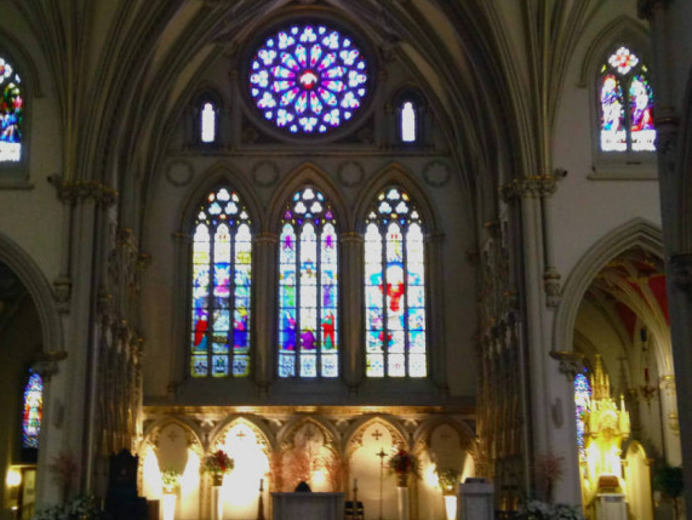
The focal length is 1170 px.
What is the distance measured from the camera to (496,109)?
29.0m

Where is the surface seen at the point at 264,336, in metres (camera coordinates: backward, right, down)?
(-37.39, -2.60, 2.44)

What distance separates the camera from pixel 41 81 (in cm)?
2807

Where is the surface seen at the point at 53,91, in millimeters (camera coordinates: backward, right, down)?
(-27954, -7105, -4093)

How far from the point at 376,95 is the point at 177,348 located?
10.8 metres

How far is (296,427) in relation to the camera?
3686 centimetres

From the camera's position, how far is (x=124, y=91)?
2811 centimetres

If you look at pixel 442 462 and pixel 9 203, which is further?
pixel 442 462

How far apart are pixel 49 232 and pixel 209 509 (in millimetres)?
12643

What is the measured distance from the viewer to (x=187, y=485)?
36799mm

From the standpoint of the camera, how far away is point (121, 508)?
1113 inches

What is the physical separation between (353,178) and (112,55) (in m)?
12.9

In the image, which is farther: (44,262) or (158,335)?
(158,335)

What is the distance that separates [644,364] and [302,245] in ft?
37.5

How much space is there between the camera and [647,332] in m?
35.5

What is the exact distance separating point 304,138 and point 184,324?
7.37 m

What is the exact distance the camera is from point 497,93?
28684mm

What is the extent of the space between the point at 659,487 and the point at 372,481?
29.5ft

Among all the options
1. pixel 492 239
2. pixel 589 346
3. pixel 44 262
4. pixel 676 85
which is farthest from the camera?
pixel 589 346

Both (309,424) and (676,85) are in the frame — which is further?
(309,424)

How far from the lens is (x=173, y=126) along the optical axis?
38353 millimetres

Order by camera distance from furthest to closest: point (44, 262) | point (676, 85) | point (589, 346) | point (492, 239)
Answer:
point (589, 346) > point (492, 239) > point (44, 262) > point (676, 85)

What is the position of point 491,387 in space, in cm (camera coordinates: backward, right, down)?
(-3284, 404, 353)
